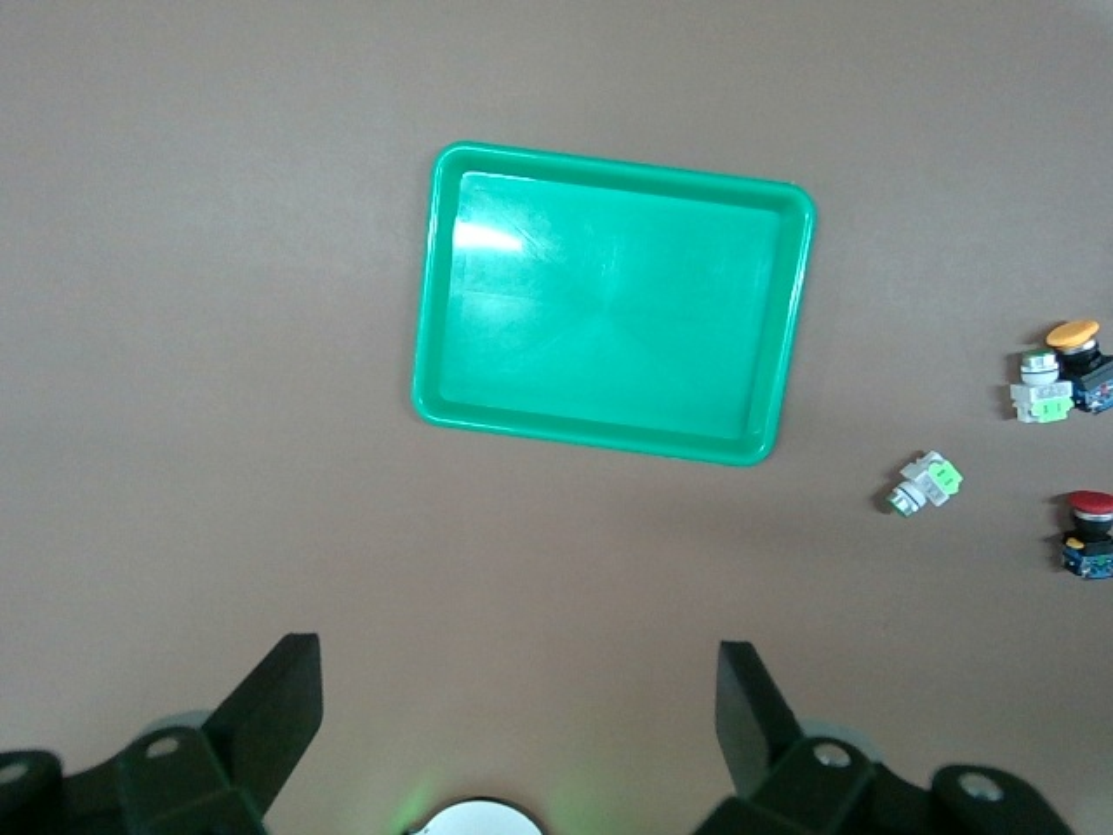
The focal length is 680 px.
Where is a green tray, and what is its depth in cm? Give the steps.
Position in the image: (613, 303)
Edge pixels: (426, 278), (793, 328)
Apparent span = sqrt((793 - 426)^2 + (328 - 278)^2) = 370 px
Real span ≈ 33.4 cm
Distance = focal length * real span / apparent span = 680 * 33.4 / 370 = 61.4 cm
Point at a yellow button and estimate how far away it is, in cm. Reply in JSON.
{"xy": [1072, 334], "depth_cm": 59.6}
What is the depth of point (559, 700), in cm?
70.2
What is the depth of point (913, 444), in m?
0.644
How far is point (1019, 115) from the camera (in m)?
0.586
